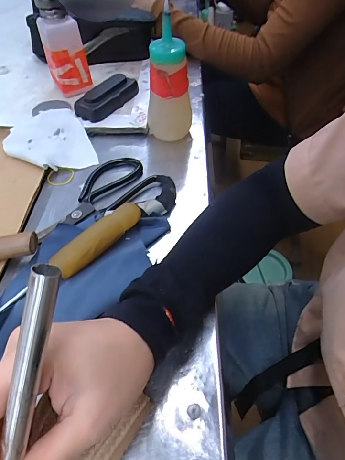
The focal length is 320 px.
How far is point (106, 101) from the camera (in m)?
0.49
